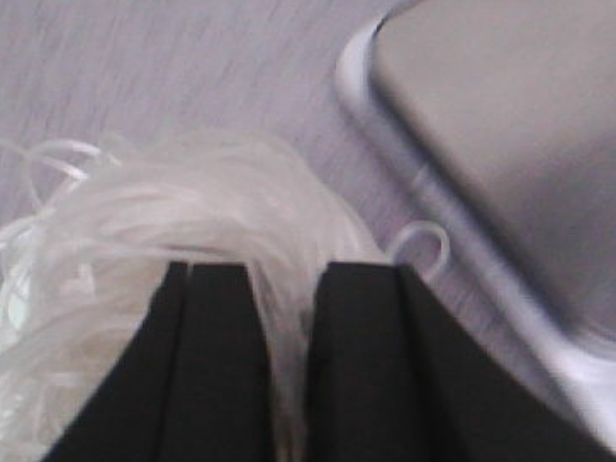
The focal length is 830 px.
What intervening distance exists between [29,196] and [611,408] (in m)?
0.215

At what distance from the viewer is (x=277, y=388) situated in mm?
117

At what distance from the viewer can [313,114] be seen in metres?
0.330

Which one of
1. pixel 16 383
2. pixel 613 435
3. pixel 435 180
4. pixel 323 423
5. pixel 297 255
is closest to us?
pixel 323 423

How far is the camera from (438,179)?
28.4 centimetres

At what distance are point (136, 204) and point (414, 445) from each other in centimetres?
8.1

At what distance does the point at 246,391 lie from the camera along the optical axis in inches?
3.49

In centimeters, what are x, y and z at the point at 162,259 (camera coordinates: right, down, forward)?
(-2.5, 0.5, 14.5)

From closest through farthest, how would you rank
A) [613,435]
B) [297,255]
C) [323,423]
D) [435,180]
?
[323,423] → [297,255] → [613,435] → [435,180]

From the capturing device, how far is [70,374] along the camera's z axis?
16.2 centimetres

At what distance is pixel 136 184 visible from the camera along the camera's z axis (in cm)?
15.4

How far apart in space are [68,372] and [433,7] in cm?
20.1

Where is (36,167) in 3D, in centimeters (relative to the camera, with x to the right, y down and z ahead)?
(-10.6, -2.5, 32.3)

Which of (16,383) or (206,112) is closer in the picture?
(16,383)

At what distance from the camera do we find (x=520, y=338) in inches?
11.10

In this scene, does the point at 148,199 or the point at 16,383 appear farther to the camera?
the point at 16,383

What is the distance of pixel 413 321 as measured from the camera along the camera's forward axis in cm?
10.1

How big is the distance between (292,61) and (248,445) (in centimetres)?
27.4

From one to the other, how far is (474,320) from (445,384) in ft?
0.702

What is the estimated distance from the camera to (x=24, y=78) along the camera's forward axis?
13.33 inches

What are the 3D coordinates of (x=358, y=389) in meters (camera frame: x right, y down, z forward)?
(0.005, 0.017, 0.093)

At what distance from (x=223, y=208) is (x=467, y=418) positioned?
0.075 metres

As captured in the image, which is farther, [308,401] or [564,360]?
[564,360]
